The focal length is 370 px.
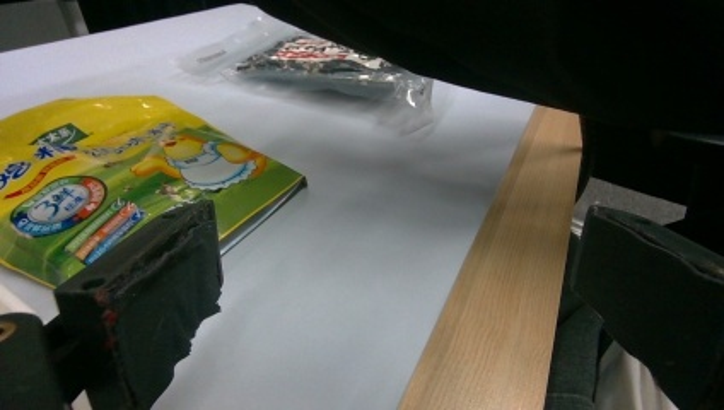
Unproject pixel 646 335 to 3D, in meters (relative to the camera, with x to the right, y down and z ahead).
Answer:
(0.056, 0.026, 0.072)

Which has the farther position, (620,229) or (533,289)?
(533,289)

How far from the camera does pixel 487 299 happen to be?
21.1 centimetres

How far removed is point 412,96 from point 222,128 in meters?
0.167

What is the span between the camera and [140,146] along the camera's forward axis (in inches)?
9.07

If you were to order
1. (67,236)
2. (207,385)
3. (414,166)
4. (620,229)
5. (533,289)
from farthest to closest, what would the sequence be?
(414,166) > (533,289) > (67,236) > (207,385) > (620,229)

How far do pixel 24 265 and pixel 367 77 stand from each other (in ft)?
0.855

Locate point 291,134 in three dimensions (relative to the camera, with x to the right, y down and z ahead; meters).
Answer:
(-0.055, -0.056, 0.295)

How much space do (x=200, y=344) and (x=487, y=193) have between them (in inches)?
7.78

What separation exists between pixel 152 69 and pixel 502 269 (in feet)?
1.242

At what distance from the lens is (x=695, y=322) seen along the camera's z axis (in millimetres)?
63

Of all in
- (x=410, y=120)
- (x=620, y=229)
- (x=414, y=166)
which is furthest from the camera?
(x=410, y=120)

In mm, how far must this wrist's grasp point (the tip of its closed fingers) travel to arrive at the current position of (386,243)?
100

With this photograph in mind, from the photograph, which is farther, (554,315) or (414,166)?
(414,166)

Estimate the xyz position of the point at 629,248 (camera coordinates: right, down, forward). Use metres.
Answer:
(0.055, 0.009, 0.075)

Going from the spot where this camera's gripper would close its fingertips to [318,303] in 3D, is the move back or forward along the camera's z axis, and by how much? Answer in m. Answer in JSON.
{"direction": "forward", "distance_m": 0.064}

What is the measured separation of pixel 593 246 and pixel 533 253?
0.567 ft

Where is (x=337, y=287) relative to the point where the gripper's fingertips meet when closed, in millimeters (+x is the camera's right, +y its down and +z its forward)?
(-22, 35, 72)

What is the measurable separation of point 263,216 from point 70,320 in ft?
0.521

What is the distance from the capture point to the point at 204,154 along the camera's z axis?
0.741 ft

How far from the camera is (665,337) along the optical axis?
0.068 meters

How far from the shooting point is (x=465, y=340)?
189mm

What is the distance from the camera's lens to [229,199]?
0.653 ft

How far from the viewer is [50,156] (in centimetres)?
21.2

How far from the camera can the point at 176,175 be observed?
20.4cm

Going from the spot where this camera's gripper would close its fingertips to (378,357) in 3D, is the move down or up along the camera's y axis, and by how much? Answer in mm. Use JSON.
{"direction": "down", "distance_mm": 59}

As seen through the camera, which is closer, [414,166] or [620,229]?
[620,229]
